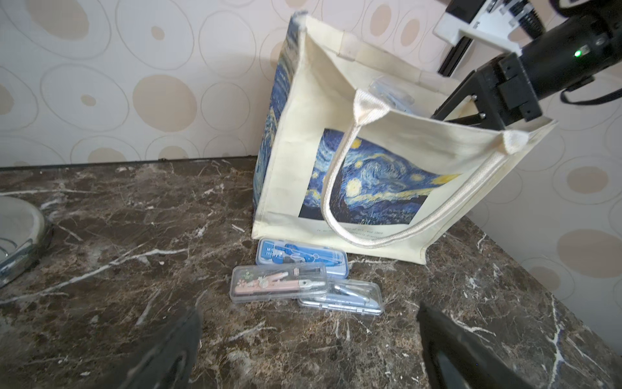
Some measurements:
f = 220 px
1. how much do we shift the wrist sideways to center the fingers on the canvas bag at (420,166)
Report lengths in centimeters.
About 15.0 cm right.
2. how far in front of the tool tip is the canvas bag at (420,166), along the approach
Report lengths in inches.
About 8.4 in, forward only.
